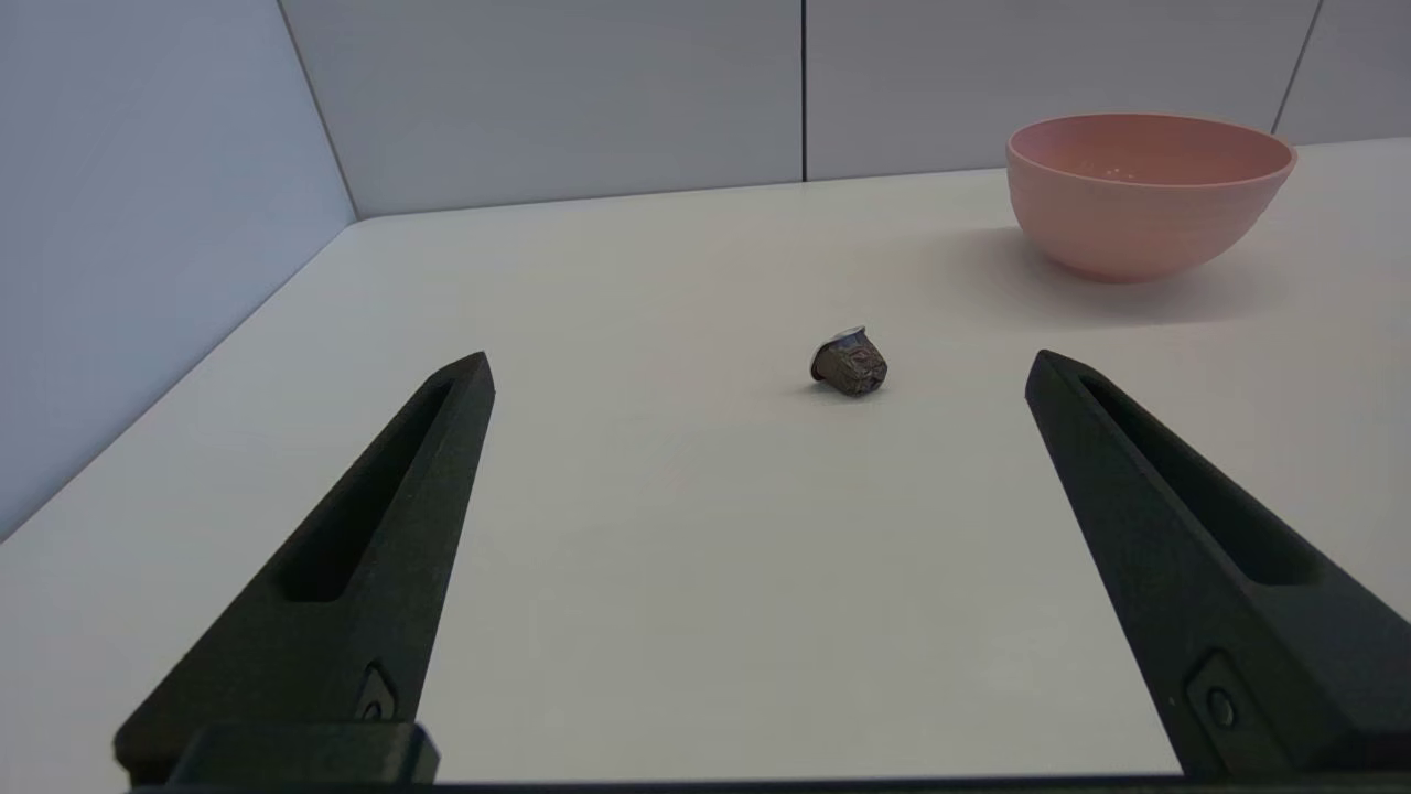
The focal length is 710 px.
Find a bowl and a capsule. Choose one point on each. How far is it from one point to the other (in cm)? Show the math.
Bowl: at (1148, 193), depth ≈ 36.0 cm
Capsule: at (851, 363), depth ≈ 34.5 cm
Offset across the image ≈ 17.8 cm
Depth offset = 36.0 - 34.5 = 1.5 cm
Straight-line distance = √(offset across the image² + depth offset²) = √(17.8² + 1.5²) = 17.9 cm
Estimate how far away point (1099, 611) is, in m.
0.24
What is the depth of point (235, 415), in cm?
38.3
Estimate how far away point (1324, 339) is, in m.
0.36
